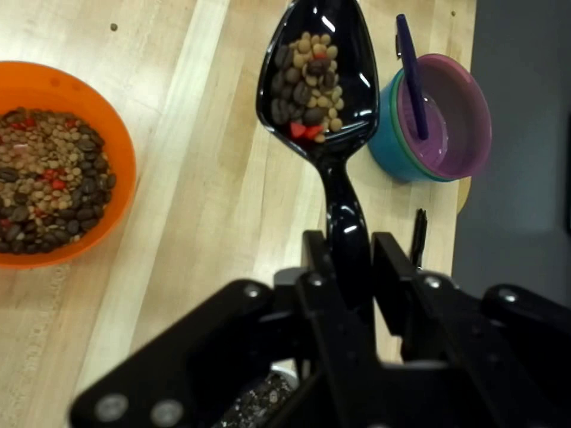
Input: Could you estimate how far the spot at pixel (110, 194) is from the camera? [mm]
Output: I'd say 287 millimeters.
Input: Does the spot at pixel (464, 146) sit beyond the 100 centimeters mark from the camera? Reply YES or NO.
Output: NO
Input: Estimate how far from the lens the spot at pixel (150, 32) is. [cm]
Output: Roughly 34.1 centimeters.
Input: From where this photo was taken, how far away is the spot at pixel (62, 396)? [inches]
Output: About 10.8 inches from the camera.
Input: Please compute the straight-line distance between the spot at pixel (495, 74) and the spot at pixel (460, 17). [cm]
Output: ~195.6 centimeters
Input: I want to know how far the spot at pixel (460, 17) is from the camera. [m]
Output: Roughly 0.551 meters.
